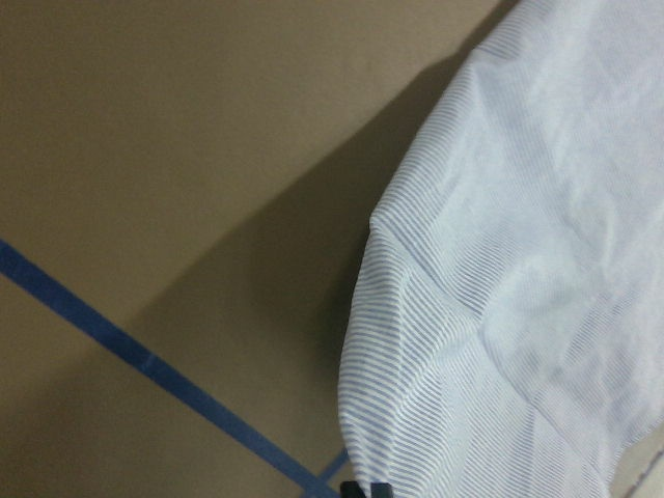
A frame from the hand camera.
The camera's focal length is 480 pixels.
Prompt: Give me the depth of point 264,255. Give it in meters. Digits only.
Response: 0.204

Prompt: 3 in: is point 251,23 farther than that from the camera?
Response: Yep

